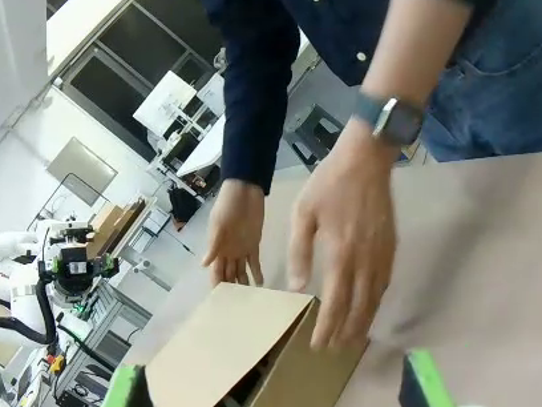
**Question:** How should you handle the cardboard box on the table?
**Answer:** Wait until the person's hands are clear, then grip it gently so the cardboard isn't crushed.

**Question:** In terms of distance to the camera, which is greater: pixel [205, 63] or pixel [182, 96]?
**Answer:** Pixel [205, 63].

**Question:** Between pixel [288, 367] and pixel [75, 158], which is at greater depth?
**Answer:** Pixel [75, 158].

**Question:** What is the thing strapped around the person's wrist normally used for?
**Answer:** Telling the time

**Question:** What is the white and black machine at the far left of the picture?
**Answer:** A robot arm

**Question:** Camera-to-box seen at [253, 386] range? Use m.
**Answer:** 0.45 m.

